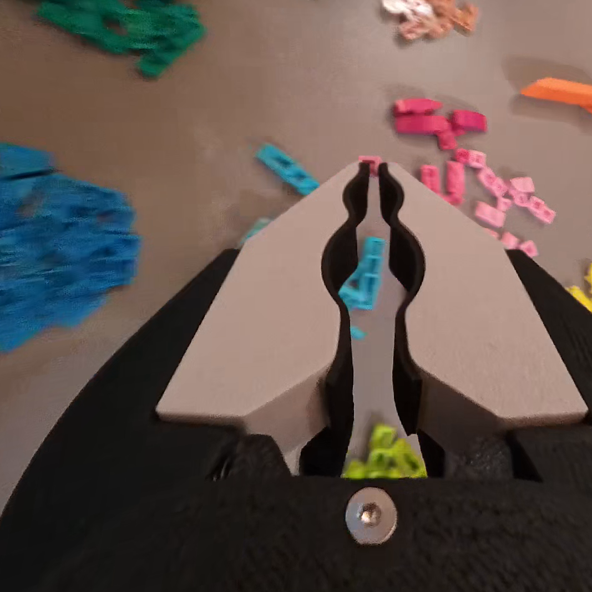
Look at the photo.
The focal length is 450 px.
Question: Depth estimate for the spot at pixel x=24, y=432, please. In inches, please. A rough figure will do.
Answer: About 7 inches

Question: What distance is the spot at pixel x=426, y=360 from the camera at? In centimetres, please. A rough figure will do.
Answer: About 7 centimetres

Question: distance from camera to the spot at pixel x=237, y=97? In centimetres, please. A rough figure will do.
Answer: About 19 centimetres

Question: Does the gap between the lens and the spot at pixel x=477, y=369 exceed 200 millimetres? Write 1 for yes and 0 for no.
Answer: 0

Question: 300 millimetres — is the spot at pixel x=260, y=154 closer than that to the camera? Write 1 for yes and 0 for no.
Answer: 1

